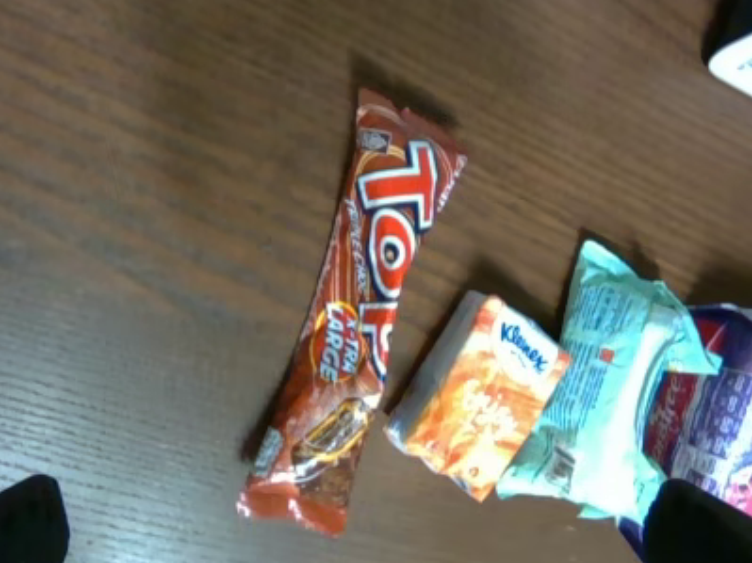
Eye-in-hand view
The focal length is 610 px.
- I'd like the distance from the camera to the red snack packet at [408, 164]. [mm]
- 227 millimeters.
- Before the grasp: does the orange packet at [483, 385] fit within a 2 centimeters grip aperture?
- No
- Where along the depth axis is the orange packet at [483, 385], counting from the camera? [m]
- Roughly 0.245 meters from the viewpoint.
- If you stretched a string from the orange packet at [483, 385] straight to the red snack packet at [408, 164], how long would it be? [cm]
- My estimate is 9.2 centimeters.
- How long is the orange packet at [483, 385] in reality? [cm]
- 7.2 centimeters or so.
